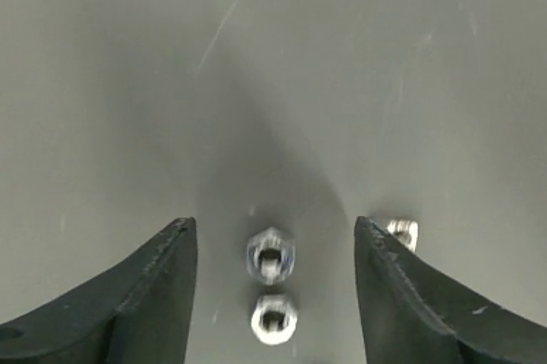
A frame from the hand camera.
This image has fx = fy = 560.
The picture puts the hexagonal nut at pixel (270,248) at a depth of 6.3 inches.
